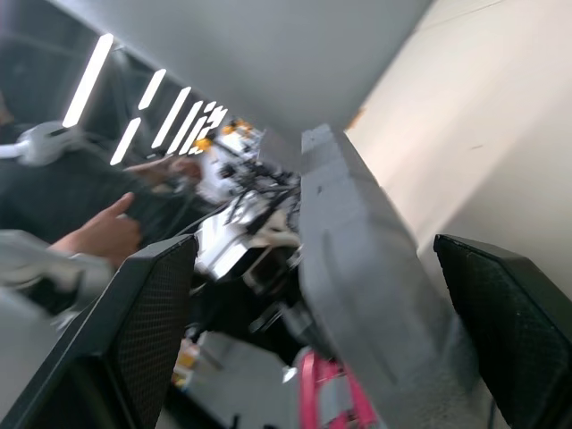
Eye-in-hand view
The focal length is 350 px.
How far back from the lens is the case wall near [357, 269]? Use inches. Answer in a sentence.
The z-distance from the camera to the case wall near [357, 269] is 3.1 inches.
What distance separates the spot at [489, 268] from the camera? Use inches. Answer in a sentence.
The depth of the spot at [489, 268] is 2.9 inches.
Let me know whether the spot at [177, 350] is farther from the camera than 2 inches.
yes
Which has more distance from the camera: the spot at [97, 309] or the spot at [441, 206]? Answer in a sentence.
Comparing how far the spot at [441, 206] and the spot at [97, 309] are from the camera, the farther is the spot at [441, 206].
